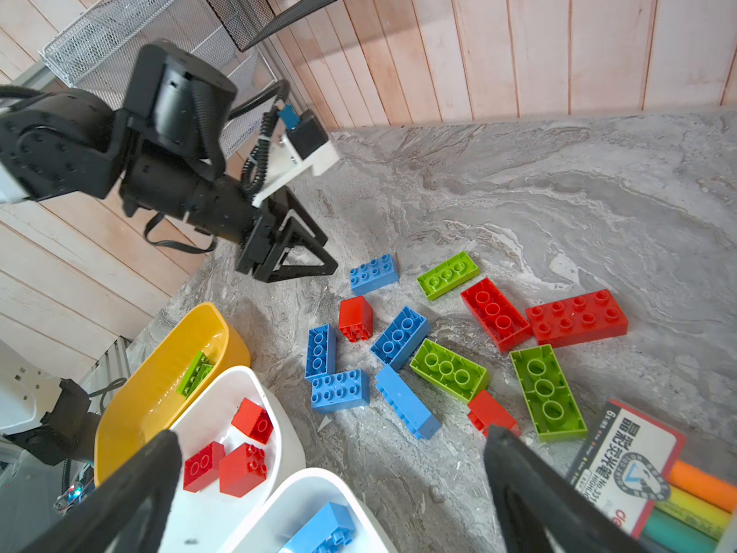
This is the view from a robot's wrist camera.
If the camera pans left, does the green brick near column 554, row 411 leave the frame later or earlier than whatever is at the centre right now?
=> earlier
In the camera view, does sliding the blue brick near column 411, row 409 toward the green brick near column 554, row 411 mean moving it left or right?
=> right
